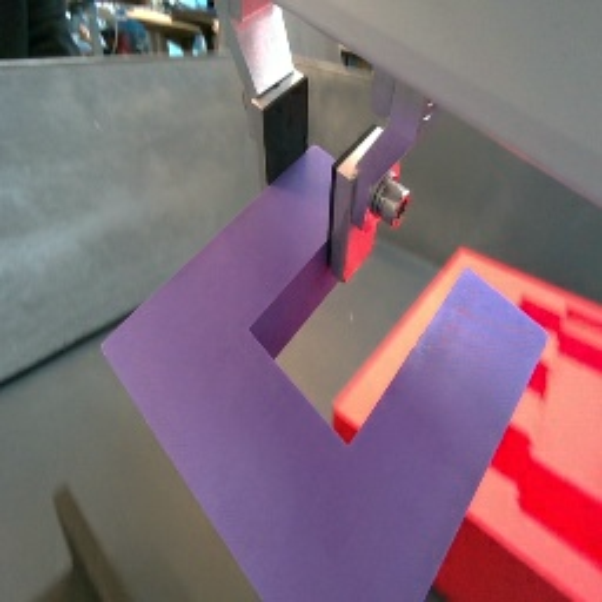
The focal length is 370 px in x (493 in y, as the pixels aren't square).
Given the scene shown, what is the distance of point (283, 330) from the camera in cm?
13.5

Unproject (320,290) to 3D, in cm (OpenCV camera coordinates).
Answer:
(1.0, -0.3, 14.4)

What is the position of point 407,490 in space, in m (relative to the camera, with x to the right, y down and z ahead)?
(0.029, 0.037, 0.095)

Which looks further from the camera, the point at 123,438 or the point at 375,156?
the point at 123,438

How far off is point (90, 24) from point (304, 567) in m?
4.453

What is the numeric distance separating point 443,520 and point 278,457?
43 millimetres

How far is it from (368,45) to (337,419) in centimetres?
16.8

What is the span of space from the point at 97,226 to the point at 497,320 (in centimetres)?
34.4

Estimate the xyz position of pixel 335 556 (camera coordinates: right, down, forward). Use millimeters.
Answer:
(10, 46, 88)

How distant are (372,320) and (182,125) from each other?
282 mm

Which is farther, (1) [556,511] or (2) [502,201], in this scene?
(2) [502,201]

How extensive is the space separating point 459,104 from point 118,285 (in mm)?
340

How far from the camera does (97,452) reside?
24.4 cm

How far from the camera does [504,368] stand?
110 mm

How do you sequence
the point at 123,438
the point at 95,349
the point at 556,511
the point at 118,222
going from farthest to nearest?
the point at 118,222
the point at 95,349
the point at 123,438
the point at 556,511

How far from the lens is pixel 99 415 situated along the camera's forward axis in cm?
26.6

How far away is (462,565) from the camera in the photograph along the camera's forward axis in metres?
0.182

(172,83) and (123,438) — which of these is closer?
(123,438)

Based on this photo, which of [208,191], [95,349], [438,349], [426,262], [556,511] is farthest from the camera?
[426,262]

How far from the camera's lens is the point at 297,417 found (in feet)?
0.338

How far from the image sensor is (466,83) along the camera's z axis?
60mm

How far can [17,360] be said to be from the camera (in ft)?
0.924

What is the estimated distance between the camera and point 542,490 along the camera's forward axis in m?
0.211
